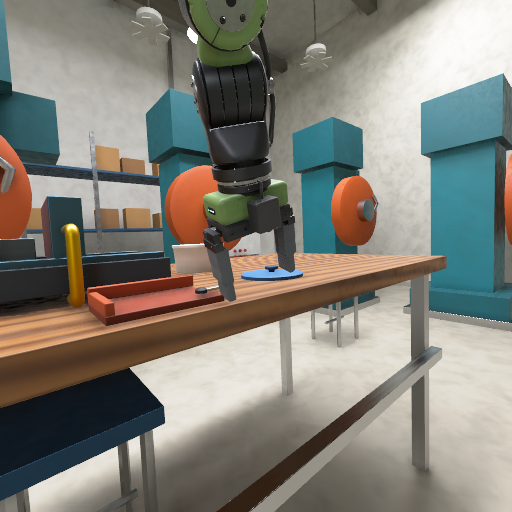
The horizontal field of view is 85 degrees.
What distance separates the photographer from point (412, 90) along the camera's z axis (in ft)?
15.286

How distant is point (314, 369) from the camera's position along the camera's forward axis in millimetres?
2034

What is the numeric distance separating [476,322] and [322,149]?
251.0 cm

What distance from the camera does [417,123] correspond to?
463.9 centimetres

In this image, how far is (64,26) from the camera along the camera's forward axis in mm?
4421

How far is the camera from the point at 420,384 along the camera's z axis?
111.7cm

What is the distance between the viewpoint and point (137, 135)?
5165 mm

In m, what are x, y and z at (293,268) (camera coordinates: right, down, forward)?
(0.054, 0.018, 0.405)

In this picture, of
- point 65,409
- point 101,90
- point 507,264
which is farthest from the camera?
point 101,90

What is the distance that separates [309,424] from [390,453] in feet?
1.250

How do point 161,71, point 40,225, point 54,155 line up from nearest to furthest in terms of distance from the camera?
1. point 54,155
2. point 40,225
3. point 161,71

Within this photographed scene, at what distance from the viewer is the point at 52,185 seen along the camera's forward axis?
436.5 centimetres

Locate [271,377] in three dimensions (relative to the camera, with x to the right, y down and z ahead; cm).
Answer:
(10.8, 84.6, 194.5)

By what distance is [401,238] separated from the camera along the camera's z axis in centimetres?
497.0

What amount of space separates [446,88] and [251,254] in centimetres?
478.3

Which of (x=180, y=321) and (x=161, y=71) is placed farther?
(x=161, y=71)

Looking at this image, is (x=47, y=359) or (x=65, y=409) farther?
(x=65, y=409)

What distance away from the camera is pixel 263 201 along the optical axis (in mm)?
304

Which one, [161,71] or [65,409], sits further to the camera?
[161,71]

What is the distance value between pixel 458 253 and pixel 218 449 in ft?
10.330

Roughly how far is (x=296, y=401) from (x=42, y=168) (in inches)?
146.72

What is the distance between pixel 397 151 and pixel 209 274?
204.89 inches

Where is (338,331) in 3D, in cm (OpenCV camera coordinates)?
(70.8, 64.8, 239.8)
